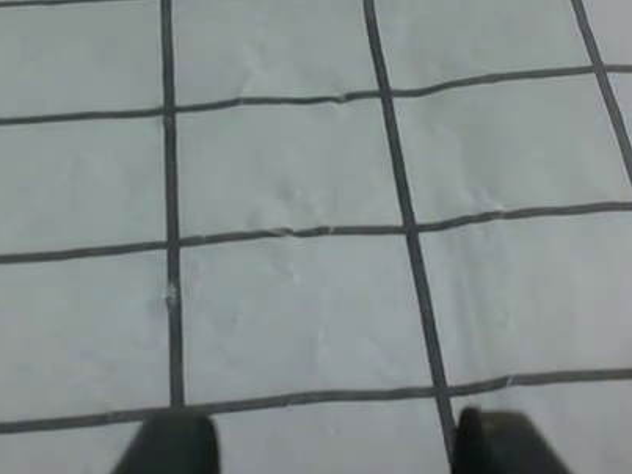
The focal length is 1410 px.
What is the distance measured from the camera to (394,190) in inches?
12.50

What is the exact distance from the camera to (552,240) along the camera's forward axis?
0.307 meters

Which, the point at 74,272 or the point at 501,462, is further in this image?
the point at 74,272

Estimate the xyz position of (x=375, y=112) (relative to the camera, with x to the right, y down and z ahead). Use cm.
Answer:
(1.4, -3.0, 33.5)

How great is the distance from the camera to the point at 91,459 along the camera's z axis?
0.886ft

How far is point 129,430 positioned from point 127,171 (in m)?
0.070

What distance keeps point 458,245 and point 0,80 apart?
120 mm

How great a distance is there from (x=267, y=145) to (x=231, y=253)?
1.37 inches

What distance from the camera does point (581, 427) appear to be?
0.903 ft

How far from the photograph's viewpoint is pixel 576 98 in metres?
0.338

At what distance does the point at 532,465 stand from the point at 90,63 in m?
0.256

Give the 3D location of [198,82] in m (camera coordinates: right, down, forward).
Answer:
(-0.029, -0.038, 0.342)

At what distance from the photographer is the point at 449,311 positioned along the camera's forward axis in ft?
0.965

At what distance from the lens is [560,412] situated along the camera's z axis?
0.277 m

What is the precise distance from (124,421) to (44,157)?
3.02 inches

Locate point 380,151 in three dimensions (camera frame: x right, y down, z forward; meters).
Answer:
(0.015, -0.020, 0.326)

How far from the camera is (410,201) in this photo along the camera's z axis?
315mm

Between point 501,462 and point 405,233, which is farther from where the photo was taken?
point 405,233

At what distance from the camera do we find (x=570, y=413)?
0.277 meters

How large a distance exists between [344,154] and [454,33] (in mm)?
52

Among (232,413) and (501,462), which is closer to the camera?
(501,462)
